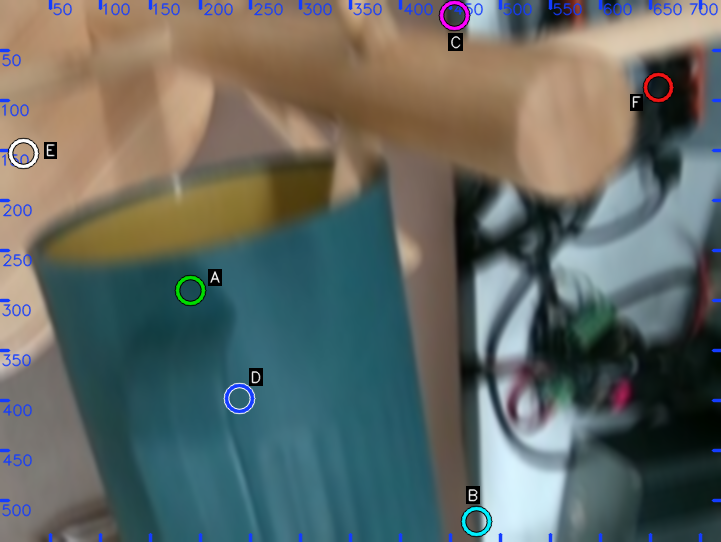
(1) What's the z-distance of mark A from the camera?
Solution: Looks like 17.4cm.
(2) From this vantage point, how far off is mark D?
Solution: Looks like 17.8cm.
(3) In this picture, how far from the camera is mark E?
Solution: 38.6cm.
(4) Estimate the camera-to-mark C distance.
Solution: Mark C sits about 48.9cm away.
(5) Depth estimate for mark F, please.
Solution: Around 52.5cm.
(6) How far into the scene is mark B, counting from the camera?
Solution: Estimated at 60.2cm.
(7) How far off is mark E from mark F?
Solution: Looks like 33.4cm.
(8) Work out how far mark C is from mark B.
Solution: Estimated: 30.8cm.
